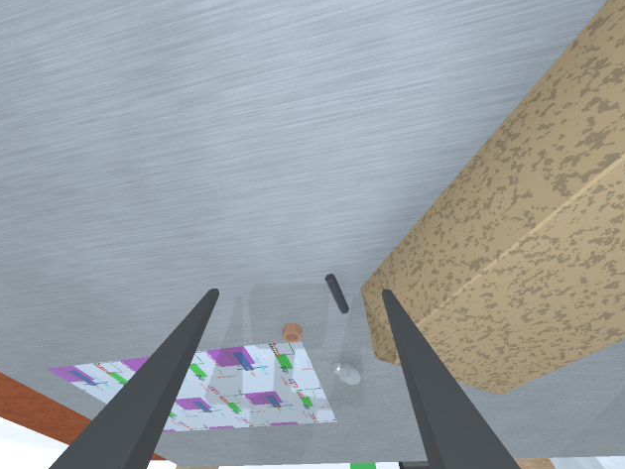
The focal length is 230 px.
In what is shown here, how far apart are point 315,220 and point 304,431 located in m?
0.382

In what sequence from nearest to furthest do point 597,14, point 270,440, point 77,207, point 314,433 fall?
point 597,14
point 77,207
point 314,433
point 270,440

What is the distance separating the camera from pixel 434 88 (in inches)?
4.14

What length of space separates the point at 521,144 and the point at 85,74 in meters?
0.194

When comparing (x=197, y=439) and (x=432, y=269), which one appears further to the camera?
(x=197, y=439)

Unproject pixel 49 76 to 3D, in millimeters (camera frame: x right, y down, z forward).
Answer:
(-120, -72, 106)

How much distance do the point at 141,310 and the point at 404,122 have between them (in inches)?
9.56

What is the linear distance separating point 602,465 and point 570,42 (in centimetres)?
142.8

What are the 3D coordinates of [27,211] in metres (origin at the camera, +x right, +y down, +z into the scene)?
(-0.179, -0.014, 0.147)

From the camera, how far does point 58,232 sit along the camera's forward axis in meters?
0.155

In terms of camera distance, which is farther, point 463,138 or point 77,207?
point 77,207

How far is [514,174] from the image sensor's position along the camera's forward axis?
96mm

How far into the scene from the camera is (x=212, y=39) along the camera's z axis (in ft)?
0.320

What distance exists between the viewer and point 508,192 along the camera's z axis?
95mm

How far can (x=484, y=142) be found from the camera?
4.62 inches

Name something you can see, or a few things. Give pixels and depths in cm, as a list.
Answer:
- plug (346, 373): 23.1 cm
- nut (292, 329): 19.9 cm
- box (528, 230): 8.3 cm

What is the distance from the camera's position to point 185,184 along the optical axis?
0.134 m

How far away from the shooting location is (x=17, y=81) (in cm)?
10.8
